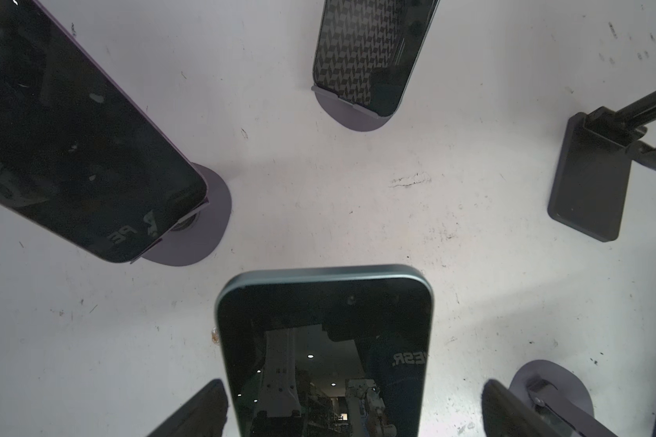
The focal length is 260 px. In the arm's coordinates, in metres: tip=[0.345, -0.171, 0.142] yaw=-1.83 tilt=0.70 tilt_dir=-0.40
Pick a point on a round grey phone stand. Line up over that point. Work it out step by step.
Round grey phone stand: pixel (192, 238)
Spot straight below the gripper: (324, 338)
Gap right in the picture ≈ -0.111 m
Gap up in the picture ≈ 0.077 m
Picture right, in the arm's axes = (cos(yaw), sin(yaw)) = (cos(-1.83), sin(-1.83)) = (-0.256, -0.967)
Picture up, in the arm's axes = (-sin(yaw), cos(yaw)) = (0.967, -0.256)
Move = gap right × picture right + gap up × picture up = -0.111 × (-0.256, -0.967) + 0.077 × (0.967, -0.256) = (0.103, 0.088) m
New position = tip + move = (0.345, -0.171) + (0.103, 0.088) = (0.448, -0.083) m
Distance to move = √(0.103² + 0.088²) = 0.135 m
Lined up before the move (within 0.02 m)? 0.135 ≥ 0.02, so no
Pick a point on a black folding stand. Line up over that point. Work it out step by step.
Black folding stand: pixel (603, 144)
Spot straight below the gripper: (324, 338)
Gap right in the picture ≈ 0.290 m
Gap up in the picture ≈ 0.178 m
Picture right, in the arm's axes = (cos(yaw), sin(yaw)) = (cos(-1.83), sin(-1.83)) = (-0.256, -0.967)
Picture up, in the arm's axes = (-sin(yaw), cos(yaw)) = (0.967, -0.256)
Move = gap right × picture right + gap up × picture up = 0.290 × (-0.256, -0.967) + 0.178 × (0.967, -0.256) = (0.098, -0.326) m
New position = tip + move = (0.345, -0.171) + (0.098, -0.326) = (0.443, -0.497) m
Distance to move = √(0.098² + (-0.326)²) = 0.340 m
Lined up before the move (within 0.02 m)? 0.340 ≥ 0.02, so no
